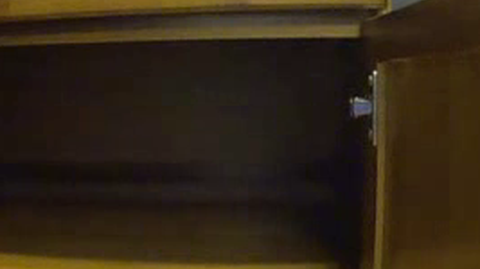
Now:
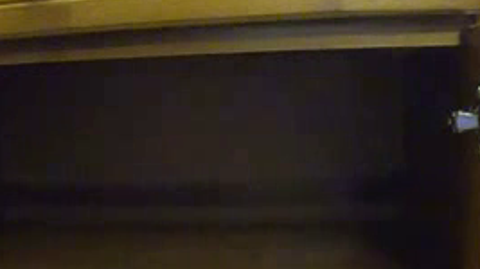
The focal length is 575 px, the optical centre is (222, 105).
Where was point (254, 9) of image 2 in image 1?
[167, 3]
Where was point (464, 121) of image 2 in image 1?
[359, 107]
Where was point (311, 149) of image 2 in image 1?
[250, 133]
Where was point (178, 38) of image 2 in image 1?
[102, 28]
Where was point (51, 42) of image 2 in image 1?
out of view
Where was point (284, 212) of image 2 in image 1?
[223, 192]
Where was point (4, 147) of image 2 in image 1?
out of view
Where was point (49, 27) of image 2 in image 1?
out of view
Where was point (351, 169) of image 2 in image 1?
[288, 152]
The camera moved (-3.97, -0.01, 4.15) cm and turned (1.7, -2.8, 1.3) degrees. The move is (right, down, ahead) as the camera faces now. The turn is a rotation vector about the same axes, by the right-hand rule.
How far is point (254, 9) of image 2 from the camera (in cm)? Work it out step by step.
In image 1: (167, 3)
Lens distortion: too large to triangulate
Depth by eye ≈ 34.2 cm
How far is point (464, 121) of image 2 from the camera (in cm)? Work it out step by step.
In image 1: (359, 107)
Lens distortion: too large to triangulate
Depth by eye ≈ 34.0 cm
